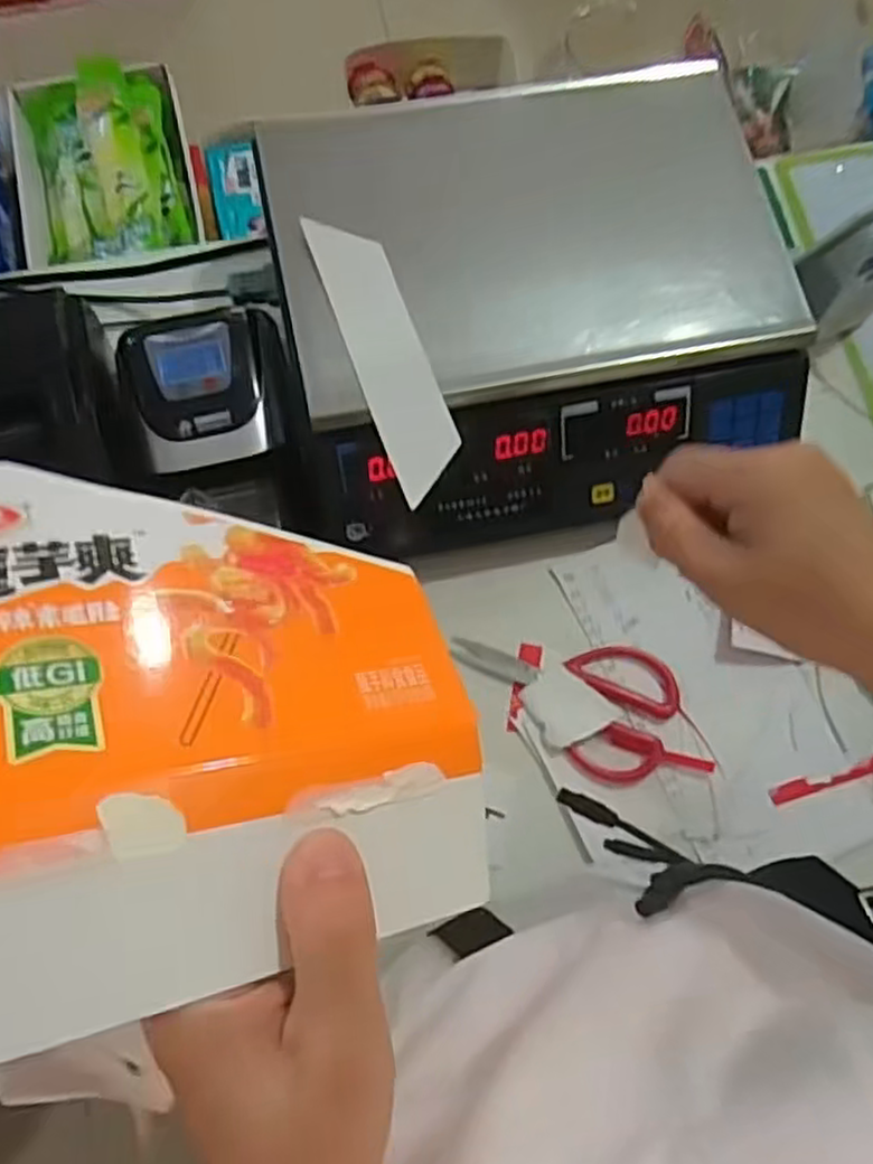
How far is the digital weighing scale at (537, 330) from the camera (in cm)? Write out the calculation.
Endpoints: (291, 355), (797, 273)
Physical size ≈ 36.4 cm
Size in the image = √((797 - 291)² + (355 - 273)²) = 513 px
Focal length ≈ 810 px
Distance = focal length · physical size / size in the image = 810 · 36.4 / 513 = 57.5 cm
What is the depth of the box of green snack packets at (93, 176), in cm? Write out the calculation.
Endpoints: (89, 59), (122, 259)
Physical size ≈ 19.3 cm
Size in the image = √((122 - 89)² + (259 - 59)²) = 203 px
Distance = focal length · physical size / size in the image = 810 · 19.3 / 203 = 77.0 cm
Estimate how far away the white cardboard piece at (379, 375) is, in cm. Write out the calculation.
Endpoints: (305, 218), (421, 503)
Physical size ≈ 19.9 cm
Size in the image = √((421 - 305)² + (503 - 218)²) = 308 px
Distance = focal length · physical size / size in the image = 810 · 19.9 / 308 = 52.3 cm
